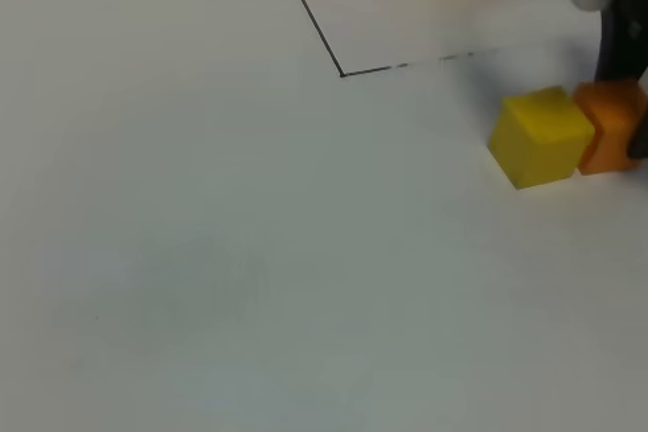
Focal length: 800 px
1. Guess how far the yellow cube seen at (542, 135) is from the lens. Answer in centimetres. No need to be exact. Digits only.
45
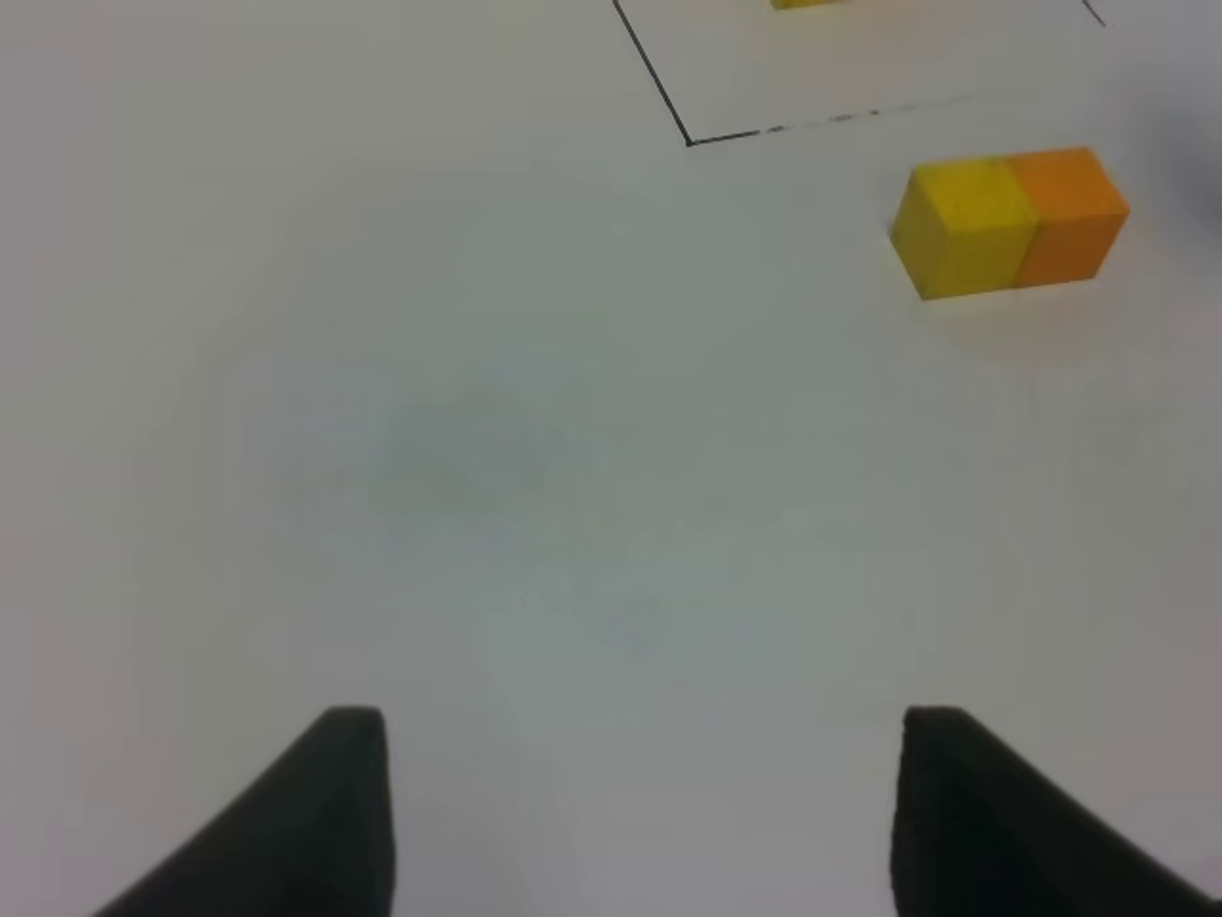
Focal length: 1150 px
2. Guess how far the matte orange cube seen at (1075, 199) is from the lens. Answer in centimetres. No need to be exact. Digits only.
46
